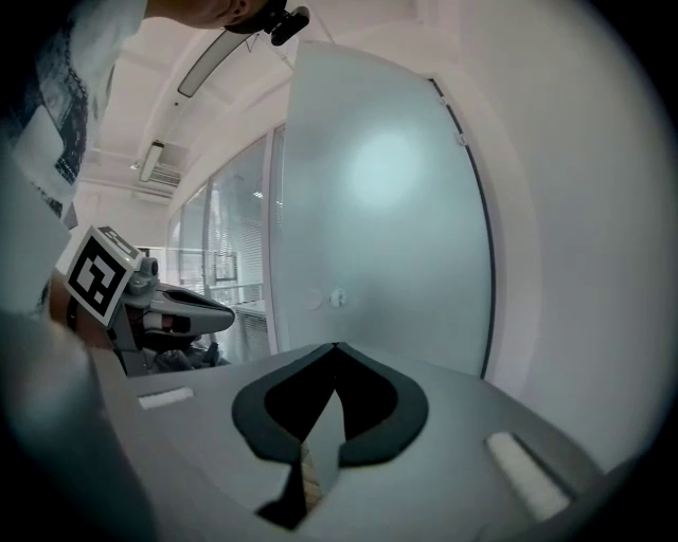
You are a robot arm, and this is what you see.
front-most of the spot at (x=290, y=184), the spot at (x=382, y=147) = spot at (x=290, y=184)
the spot at (x=431, y=223) vs the spot at (x=340, y=289) nearer = spot at (x=340, y=289)
larger camera distance the spot at (x=224, y=224) or the spot at (x=259, y=201) = spot at (x=224, y=224)
sensor-to-spot at (x=317, y=315) distance (centimeters) = 35.0
est. distance the spot at (x=382, y=147) to the spot at (x=259, y=201) (centimeters) = 97.8
